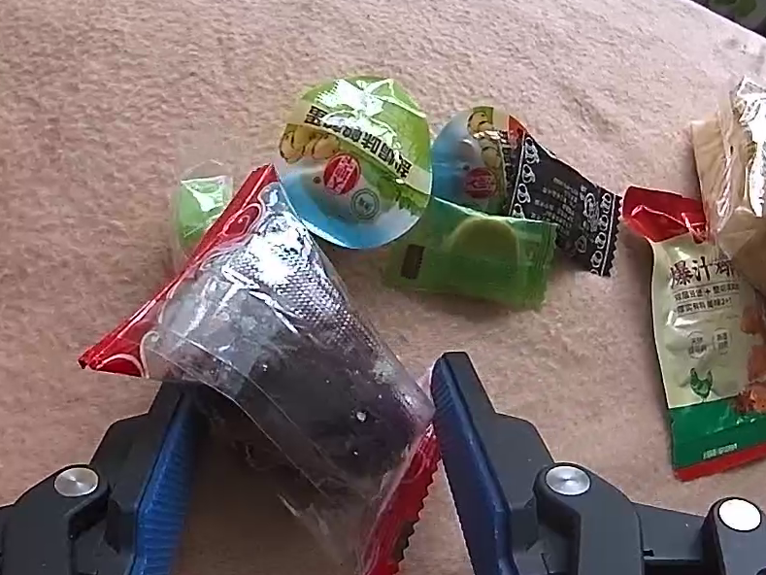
### Reading this image like a line of Arabic text, which would you reach first, the green jelly cup or the small black packet at (560,204)?
the small black packet

### Does the small black packet at (560,204) fall short of being as far from the camera as the dark cake?
no

### Knock the green jelly cup into the small black packet at (560,204): which way does the small black packet at (560,204) go on camera, left or right?
right

### Picture this frame reflected across its vertical center line. On which side of the dark cake, left or right, does the green candy at (468,254) land?
left

### Would light from a torch held at the green candy at (468,254) have to travel left or right across the picture to reach the dark cake?
left

